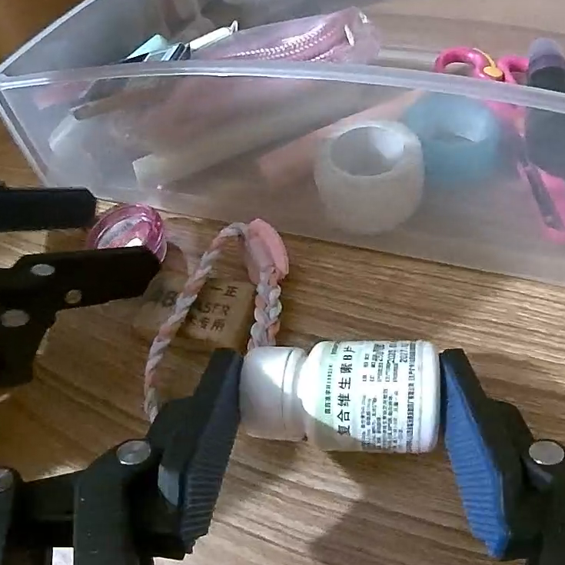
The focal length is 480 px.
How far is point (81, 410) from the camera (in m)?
0.14
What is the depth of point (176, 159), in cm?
16.3
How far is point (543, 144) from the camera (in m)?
0.11
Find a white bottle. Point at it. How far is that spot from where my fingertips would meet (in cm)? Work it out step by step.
Where the fingertips would meet: pixel (338, 377), depth ≈ 12.9 cm
White bottle: pixel (337, 395), depth ≈ 10.6 cm
Ahead = object depth - fingertip depth = 10.6 - 12.9 = -2.3 cm
Right of the fingertips ≈ 0.0 cm
Down from the fingertips ≈ -0.2 cm
Distance = sqrt(ahead^2 + right^2 + down^2) = sqrt((-2.3)^2 + 0.0^2 + (-0.2)^2) = 2.3 cm
